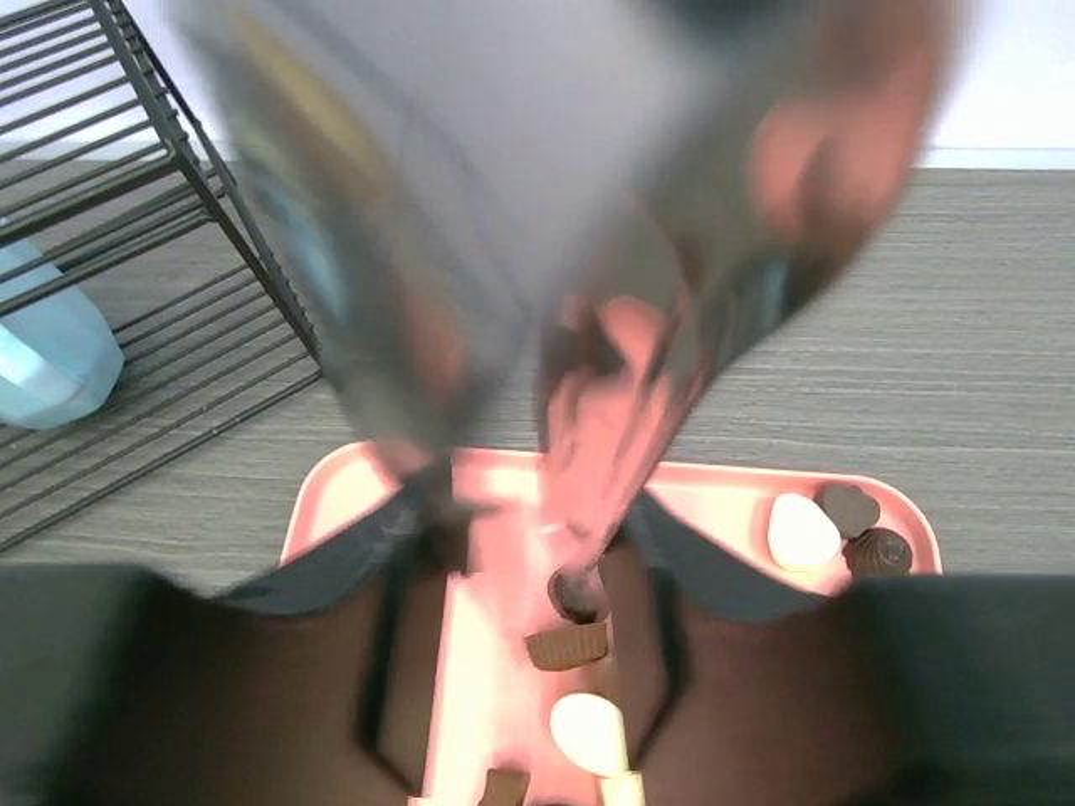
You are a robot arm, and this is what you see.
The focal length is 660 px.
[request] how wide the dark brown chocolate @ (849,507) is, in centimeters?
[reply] About 2.1cm across.
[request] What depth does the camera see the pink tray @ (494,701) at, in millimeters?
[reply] Approximately 289mm.
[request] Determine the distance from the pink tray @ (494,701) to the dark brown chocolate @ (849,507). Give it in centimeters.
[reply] It comes to 18.4cm.
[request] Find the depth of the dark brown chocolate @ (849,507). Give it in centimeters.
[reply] 30.4cm from the camera.
